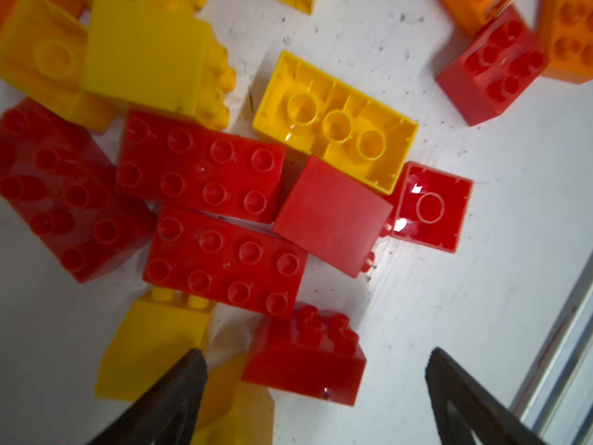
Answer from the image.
fingertips to the yellow brick at [156, 56] ... 11.7cm
